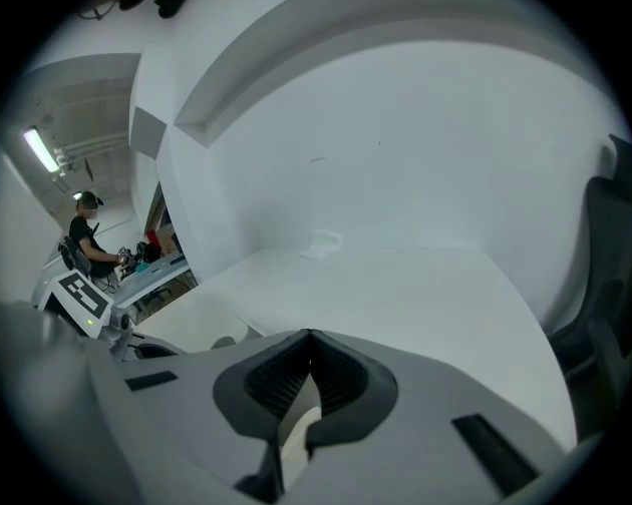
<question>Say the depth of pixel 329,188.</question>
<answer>42.5 centimeters or so.</answer>
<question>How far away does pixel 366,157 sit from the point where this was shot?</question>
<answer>It's 34.2 centimeters away.</answer>
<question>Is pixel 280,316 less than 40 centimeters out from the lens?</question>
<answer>yes</answer>
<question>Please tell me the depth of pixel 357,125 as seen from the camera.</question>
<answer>Close to 31.3 centimeters.</answer>
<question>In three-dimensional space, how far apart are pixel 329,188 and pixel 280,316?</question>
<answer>36.1 centimeters</answer>
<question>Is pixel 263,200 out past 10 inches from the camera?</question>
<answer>yes</answer>
